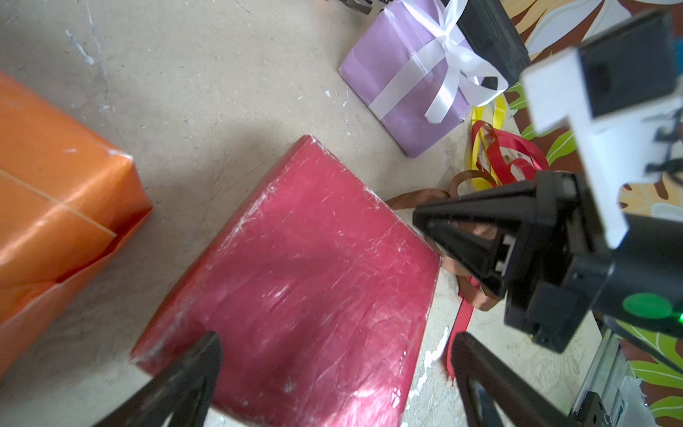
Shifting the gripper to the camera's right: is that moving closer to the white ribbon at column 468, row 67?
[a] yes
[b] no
a
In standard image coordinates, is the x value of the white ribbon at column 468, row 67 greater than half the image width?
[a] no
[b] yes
b
